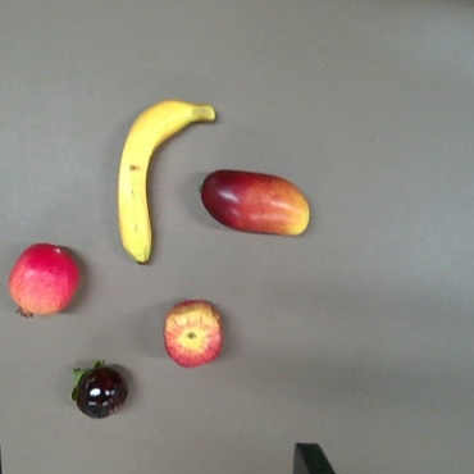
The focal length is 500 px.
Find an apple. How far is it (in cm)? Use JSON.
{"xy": [192, 333], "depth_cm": 53.2}
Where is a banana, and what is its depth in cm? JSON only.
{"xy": [164, 118], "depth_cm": 54.3}
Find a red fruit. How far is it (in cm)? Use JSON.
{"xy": [44, 276], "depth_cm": 53.0}
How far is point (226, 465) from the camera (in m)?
0.608
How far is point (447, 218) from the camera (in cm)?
57.0
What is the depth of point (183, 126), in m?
0.565
